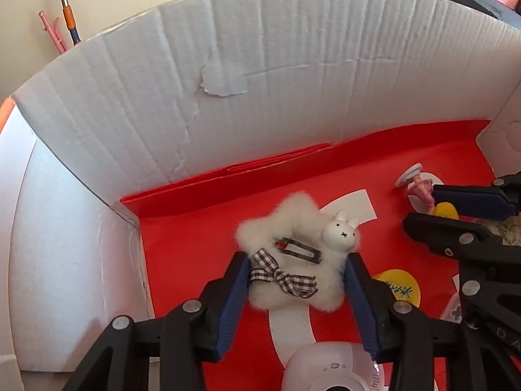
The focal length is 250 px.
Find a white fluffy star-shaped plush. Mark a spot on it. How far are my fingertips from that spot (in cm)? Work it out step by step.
Where the fingertips would meet: pixel (296, 261), depth: about 13.1 cm
White fluffy star-shaped plush: pixel (297, 260), depth: about 11.7 cm
Forward = object depth - fingertip depth = 11.7 - 13.1 = -1.4 cm
Right of the fingertips: about 0.0 cm
Down from the fingertips: about -0.4 cm
Total distance = sqrt(forward^2 + right^2 + down^2) = sqrt((-1.4)^2 + 0.0^2 + (-0.4)^2) = 1.5 cm
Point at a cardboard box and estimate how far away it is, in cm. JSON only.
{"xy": [297, 74], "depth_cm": 9.2}
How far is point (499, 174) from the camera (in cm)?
16.0
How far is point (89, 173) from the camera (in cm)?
8.6
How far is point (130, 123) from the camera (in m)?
0.08
